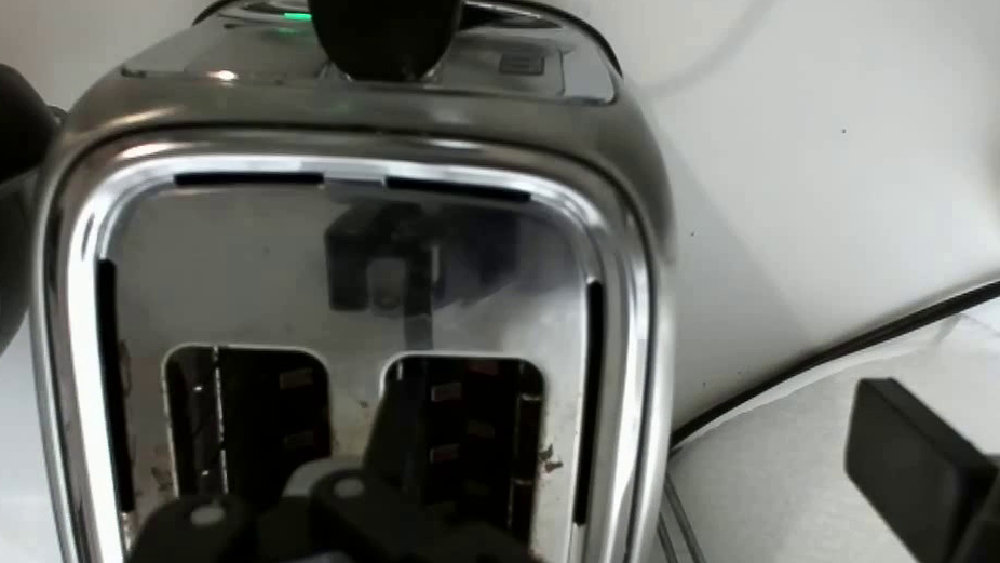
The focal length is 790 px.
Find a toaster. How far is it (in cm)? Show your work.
Position in the image: (325, 233)
Edge pixels: (33, 321), (672, 267)
Apparent size = sqrt((672 - 33)^2 + (321 - 267)^2) = 641 px
Physical size ≈ 13.5 cm
Distance = focal length * physical size / apparent size = 790 * 13.5 / 641 = 16.6 cm
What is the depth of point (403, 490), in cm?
12.6
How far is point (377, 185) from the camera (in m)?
0.158
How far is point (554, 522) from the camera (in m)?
0.192
